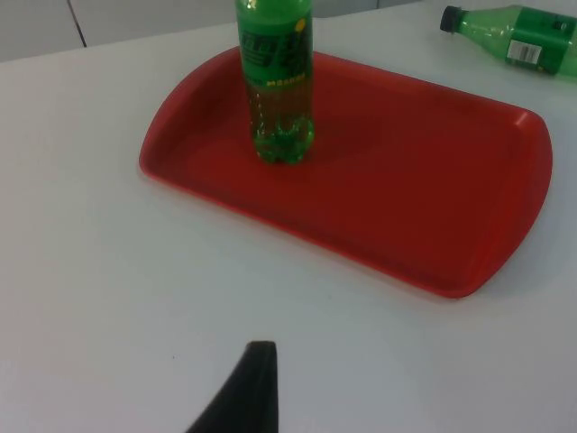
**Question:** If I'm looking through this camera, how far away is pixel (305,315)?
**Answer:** 44.6 centimetres

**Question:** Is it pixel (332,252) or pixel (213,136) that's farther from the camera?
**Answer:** Pixel (213,136)

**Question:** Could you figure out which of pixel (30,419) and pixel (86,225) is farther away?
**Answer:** Pixel (86,225)

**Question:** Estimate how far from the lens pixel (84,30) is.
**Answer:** 68.5 centimetres

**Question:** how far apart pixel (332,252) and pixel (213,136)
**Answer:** 20.0 centimetres

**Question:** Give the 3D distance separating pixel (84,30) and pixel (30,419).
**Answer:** 47.9 centimetres

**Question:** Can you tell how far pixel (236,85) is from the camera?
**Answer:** 63.6 centimetres

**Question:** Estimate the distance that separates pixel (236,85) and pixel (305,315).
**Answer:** 31.0 centimetres

